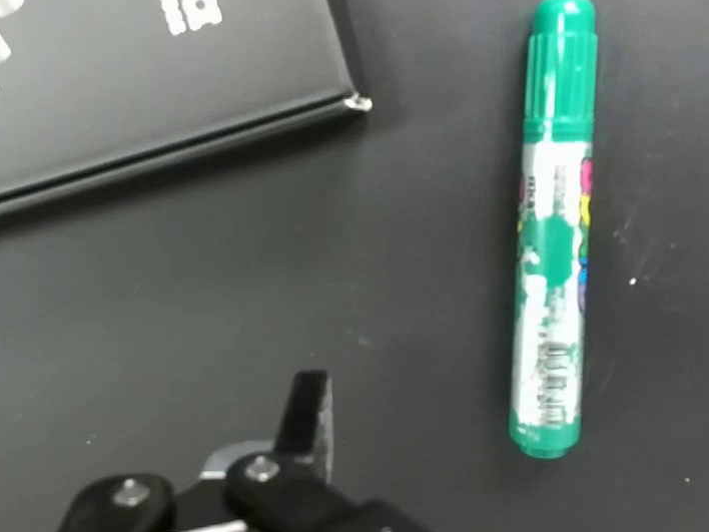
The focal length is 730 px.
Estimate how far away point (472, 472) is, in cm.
22.6
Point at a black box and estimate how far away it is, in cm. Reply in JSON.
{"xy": [100, 100], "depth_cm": 16.6}
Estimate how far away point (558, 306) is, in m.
0.190
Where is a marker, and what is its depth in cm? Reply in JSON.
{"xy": [553, 250], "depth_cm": 18.7}
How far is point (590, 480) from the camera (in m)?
0.224
